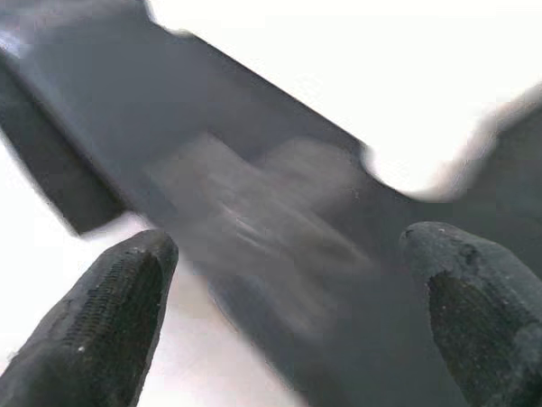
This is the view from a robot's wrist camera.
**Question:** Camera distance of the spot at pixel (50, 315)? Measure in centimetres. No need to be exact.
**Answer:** 6 cm

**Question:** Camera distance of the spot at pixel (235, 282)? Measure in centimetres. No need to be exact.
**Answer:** 20 cm

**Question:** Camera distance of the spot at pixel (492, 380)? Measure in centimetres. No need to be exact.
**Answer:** 7 cm

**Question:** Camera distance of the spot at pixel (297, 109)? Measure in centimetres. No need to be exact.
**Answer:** 28 cm

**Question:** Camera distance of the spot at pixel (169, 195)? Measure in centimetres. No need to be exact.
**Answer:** 24 cm

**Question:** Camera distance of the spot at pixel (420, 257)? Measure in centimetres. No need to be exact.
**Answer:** 9 cm

